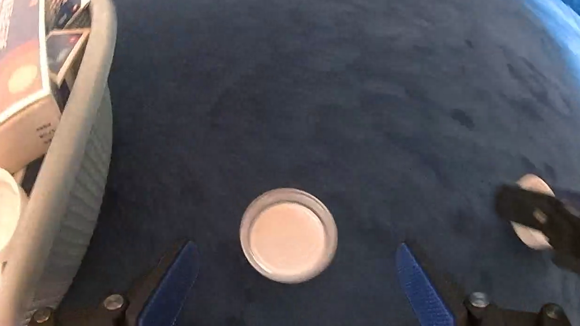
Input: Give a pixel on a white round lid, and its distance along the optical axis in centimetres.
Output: 289,236, 13.4cm
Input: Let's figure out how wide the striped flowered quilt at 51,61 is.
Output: no striped flowered quilt visible
